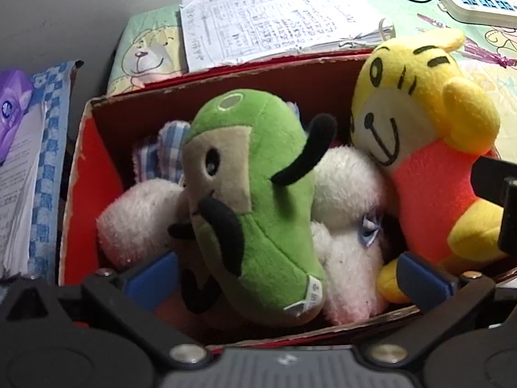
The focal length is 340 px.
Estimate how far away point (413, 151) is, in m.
0.20
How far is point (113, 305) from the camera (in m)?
0.07
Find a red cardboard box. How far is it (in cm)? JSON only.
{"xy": [318, 83], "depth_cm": 26.3}
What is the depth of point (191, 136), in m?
0.18
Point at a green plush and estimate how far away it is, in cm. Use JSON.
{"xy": [249, 158], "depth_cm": 15.8}
